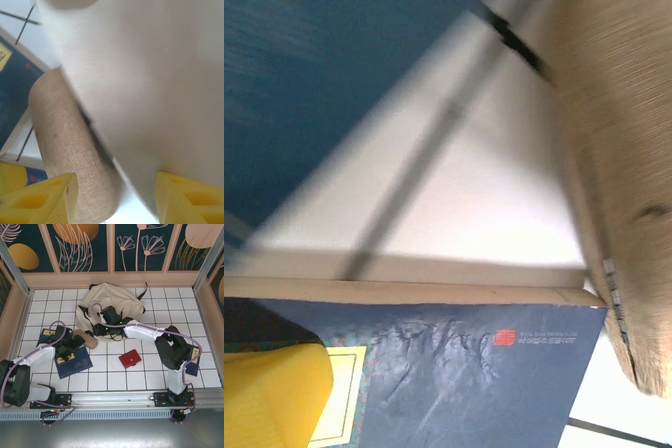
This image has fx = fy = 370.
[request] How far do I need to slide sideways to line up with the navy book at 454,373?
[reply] left by 1.5 centimeters
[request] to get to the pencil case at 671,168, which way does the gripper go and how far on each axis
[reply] right by 4.2 centimeters, up by 4.4 centimeters, forward by 2.2 centimeters
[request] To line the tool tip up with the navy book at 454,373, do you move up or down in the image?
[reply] down
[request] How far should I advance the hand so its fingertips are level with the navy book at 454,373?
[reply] 1.2 centimeters
